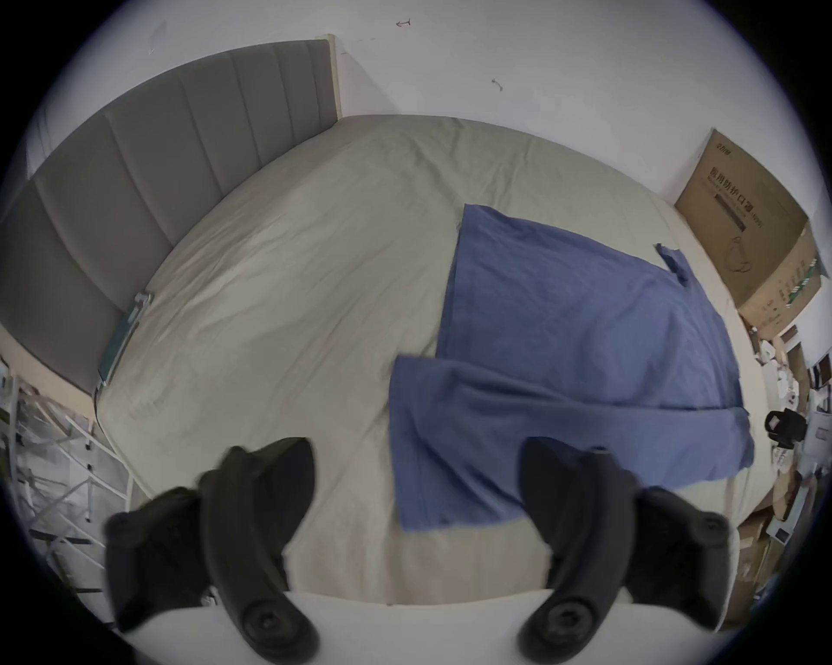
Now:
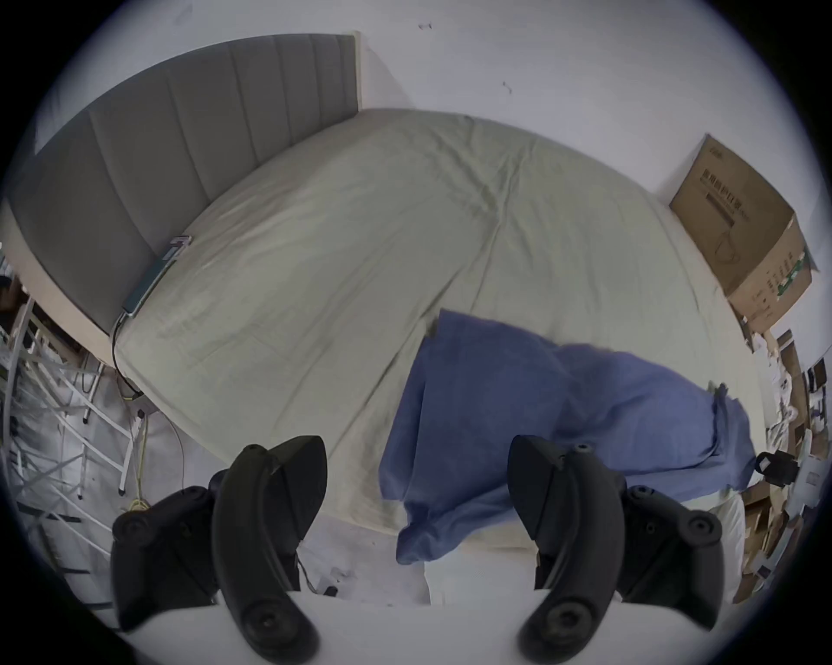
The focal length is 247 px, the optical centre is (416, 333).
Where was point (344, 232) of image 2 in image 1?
[291, 298]
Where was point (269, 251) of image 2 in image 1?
[216, 325]
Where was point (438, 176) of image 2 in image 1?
[411, 203]
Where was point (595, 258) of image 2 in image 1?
[601, 302]
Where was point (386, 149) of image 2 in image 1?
[356, 169]
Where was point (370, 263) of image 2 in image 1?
[316, 348]
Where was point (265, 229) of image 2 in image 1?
[215, 291]
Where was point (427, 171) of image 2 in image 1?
[399, 197]
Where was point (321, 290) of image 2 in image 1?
[263, 386]
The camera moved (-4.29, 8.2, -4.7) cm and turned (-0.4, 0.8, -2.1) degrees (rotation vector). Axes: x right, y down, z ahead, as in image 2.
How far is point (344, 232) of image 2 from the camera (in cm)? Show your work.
In image 1: (291, 298)
Lens distortion: too large to triangulate
Depth: about 27.7 cm
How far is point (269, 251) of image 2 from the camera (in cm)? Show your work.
In image 1: (216, 325)
Lens distortion: too large to triangulate
Depth: about 25.8 cm
